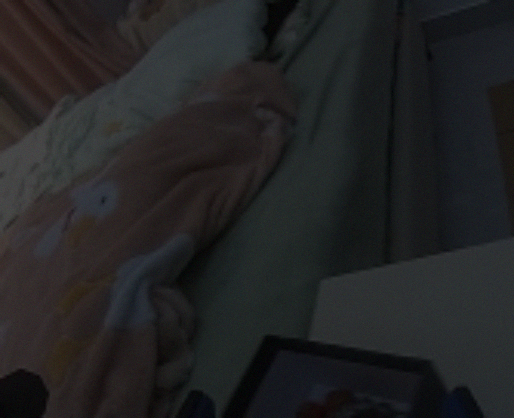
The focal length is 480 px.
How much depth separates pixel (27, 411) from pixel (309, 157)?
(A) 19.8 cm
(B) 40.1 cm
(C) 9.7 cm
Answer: B
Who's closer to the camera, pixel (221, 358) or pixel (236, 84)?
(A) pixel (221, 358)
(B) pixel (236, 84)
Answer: A
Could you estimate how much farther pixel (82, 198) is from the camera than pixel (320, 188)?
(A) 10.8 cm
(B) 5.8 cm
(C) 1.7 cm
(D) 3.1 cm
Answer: A
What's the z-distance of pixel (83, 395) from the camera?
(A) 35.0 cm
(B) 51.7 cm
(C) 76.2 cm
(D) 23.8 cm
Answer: A
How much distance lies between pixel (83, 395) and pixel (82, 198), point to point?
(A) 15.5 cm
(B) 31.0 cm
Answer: B
